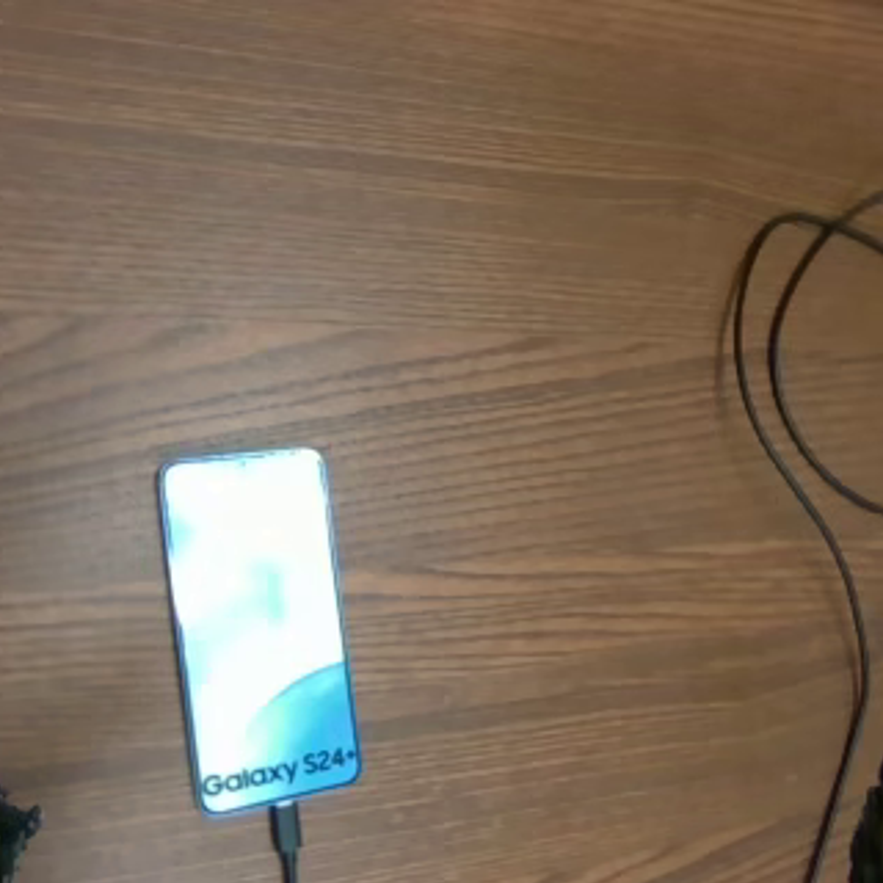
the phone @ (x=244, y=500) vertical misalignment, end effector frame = Down: 109 millimetres.
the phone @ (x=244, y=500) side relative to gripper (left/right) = Left.
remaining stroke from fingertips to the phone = 295 millimetres.
